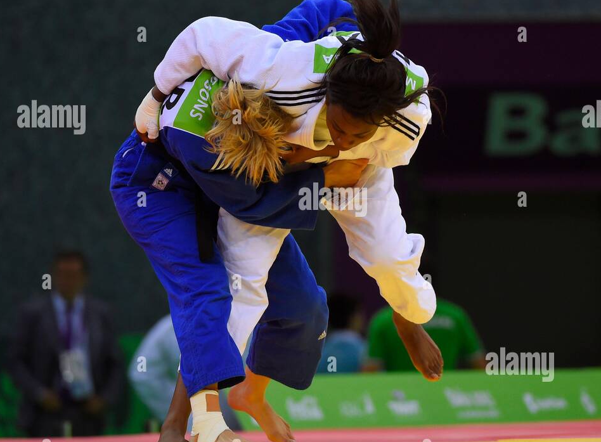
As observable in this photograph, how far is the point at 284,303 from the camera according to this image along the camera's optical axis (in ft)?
22.2

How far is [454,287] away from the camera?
19.9 meters

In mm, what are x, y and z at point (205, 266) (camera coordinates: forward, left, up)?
(6133, 267, -126)

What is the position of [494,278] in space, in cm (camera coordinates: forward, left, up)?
(1997, -177, -53)

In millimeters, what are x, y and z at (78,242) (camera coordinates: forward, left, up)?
(18560, 1880, -182)

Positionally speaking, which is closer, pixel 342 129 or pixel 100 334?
pixel 342 129

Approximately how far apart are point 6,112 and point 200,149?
1282 centimetres

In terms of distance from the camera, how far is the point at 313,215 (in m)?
6.47

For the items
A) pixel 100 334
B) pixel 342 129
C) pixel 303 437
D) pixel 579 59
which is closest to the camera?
pixel 342 129

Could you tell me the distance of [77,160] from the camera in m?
18.6

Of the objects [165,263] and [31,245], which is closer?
[165,263]

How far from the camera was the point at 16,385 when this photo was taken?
12.9 m

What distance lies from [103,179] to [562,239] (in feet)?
14.0

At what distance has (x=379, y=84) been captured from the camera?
18.5 feet

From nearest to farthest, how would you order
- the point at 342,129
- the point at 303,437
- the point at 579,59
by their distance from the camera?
the point at 342,129
the point at 303,437
the point at 579,59

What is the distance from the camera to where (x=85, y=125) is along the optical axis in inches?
730

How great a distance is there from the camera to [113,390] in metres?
13.0

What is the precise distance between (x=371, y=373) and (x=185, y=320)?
7011mm

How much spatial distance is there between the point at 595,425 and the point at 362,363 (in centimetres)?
364

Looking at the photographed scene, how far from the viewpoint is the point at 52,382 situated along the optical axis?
12753 mm

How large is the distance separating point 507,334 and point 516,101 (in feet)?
8.47

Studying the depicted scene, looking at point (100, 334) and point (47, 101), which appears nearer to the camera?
point (100, 334)

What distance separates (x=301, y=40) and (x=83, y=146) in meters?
12.4
